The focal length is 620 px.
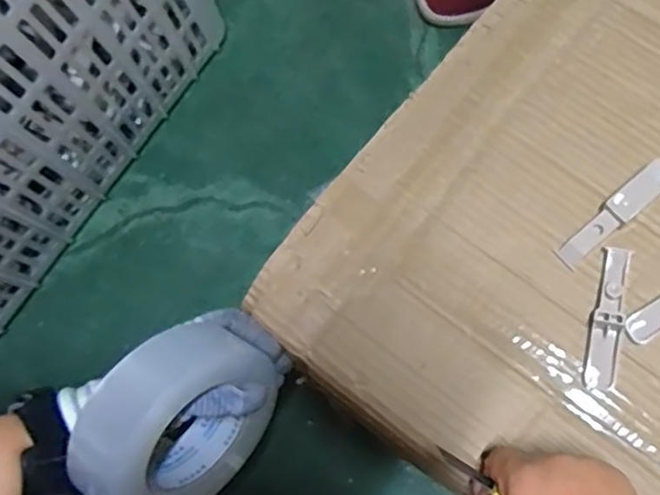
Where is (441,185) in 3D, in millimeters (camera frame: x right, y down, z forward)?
(84, -45, 456)

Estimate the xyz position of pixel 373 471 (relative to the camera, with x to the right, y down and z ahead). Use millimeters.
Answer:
(50, 250, 682)

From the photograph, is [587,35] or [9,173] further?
[9,173]

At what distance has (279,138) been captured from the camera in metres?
0.83

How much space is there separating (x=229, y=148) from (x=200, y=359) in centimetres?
48.2

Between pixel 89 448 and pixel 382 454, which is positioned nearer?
pixel 89 448

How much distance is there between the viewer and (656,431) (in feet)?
1.23

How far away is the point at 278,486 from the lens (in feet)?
2.30

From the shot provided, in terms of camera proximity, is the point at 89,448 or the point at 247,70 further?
the point at 247,70

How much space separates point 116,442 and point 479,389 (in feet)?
0.72

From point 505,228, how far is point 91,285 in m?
0.59

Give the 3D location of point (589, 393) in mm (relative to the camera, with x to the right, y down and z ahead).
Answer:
(173, 98, 387)

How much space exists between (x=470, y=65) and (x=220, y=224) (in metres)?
0.43

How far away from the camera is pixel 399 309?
43.0 centimetres

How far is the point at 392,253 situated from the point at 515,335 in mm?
105

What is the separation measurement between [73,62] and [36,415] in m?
0.43

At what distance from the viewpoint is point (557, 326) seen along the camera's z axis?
0.41m

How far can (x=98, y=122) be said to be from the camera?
782mm

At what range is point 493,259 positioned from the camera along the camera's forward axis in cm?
42.9

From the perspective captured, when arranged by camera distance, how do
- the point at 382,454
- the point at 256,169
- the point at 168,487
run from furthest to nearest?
1. the point at 256,169
2. the point at 382,454
3. the point at 168,487

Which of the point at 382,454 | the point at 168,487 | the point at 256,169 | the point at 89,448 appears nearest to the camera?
the point at 89,448

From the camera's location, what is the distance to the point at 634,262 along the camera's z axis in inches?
16.10

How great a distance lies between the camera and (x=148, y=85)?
82.9 cm
